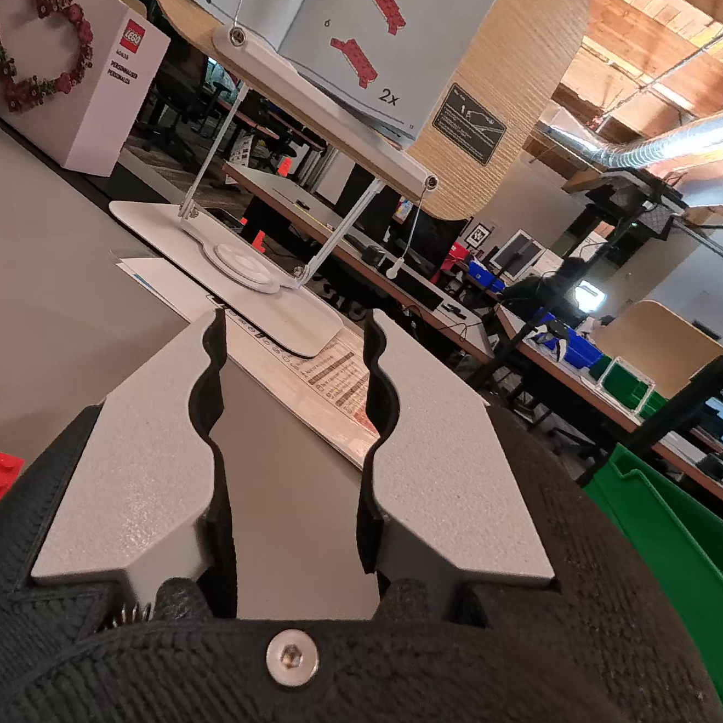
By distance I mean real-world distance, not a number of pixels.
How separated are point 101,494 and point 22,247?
0.818ft

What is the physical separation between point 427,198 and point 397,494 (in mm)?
382

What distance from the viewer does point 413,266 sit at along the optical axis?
109.78 inches

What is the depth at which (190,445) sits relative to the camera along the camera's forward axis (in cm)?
7.9

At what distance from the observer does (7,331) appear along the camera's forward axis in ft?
0.601

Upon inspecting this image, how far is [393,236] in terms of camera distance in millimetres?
3539

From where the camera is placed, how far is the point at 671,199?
142.8cm

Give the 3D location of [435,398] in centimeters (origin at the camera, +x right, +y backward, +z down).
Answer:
(1.5, -9.9, 0.8)

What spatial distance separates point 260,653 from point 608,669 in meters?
0.041

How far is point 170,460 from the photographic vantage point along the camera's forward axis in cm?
7.7

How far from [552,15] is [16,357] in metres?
0.499

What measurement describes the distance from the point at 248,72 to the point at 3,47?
0.746ft

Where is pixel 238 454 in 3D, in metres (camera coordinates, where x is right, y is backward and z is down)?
(-0.066, -0.224, 0.049)

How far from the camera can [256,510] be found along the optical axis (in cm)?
20.3

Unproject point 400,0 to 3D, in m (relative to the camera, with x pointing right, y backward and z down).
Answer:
(0.026, -0.328, -0.267)

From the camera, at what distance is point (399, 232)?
3.545 meters

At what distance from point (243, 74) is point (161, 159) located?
4.113 m

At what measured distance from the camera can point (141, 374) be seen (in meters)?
0.096
